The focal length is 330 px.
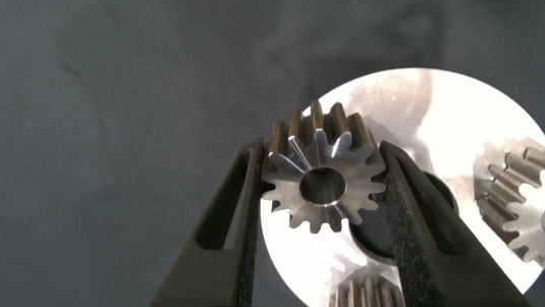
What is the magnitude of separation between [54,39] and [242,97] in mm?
101

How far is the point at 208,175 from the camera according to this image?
6.84 inches

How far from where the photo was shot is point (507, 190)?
4.86 inches

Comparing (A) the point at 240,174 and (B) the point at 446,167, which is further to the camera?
(B) the point at 446,167

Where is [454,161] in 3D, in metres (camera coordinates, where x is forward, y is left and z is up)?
(0.142, -0.081, -0.004)

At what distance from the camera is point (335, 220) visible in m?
0.114

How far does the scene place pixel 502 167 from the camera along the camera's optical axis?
13.6 cm

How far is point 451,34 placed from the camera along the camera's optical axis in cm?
13.8

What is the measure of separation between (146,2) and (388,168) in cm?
13.5

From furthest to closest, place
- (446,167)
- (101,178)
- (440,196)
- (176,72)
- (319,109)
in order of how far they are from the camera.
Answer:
(101,178) → (176,72) → (446,167) → (319,109) → (440,196)

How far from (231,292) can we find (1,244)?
21.7 centimetres

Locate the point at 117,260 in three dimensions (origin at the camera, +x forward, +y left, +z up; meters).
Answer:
(0.197, 0.091, -0.063)

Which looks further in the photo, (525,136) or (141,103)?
(141,103)

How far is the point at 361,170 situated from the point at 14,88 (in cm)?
18.9

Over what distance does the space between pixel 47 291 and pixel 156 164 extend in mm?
120

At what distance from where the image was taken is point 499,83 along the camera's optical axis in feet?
0.454

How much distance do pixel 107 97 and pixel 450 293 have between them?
0.174m

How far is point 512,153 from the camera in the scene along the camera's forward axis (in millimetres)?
136

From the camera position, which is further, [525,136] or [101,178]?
[101,178]

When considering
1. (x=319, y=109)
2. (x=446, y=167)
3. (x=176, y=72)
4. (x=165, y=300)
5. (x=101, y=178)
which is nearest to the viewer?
(x=165, y=300)

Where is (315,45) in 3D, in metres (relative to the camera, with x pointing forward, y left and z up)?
(0.150, -0.020, 0.049)

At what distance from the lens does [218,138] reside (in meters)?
0.168

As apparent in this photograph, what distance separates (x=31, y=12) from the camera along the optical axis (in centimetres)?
17.4
